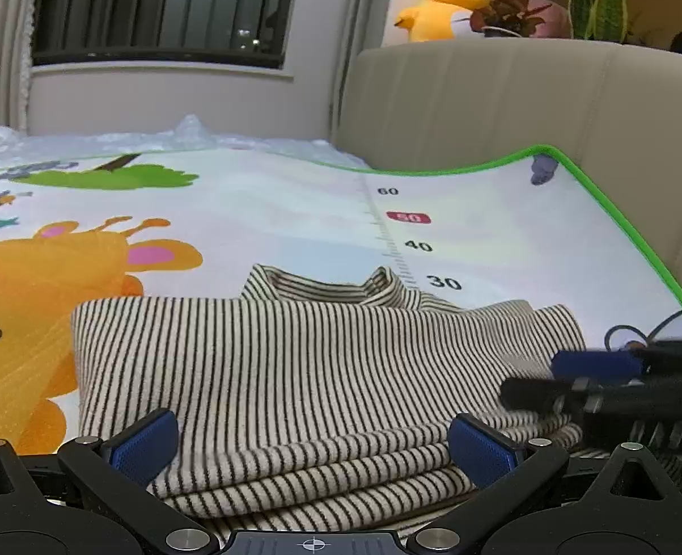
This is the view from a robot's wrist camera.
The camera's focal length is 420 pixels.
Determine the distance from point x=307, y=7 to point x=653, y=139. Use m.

1.87 meters

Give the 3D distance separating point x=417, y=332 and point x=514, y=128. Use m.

0.49 meters

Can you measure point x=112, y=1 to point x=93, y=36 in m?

0.20 meters

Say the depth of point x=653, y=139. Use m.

0.36 meters

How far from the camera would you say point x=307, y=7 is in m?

1.74 meters

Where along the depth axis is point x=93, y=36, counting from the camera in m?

1.57 meters

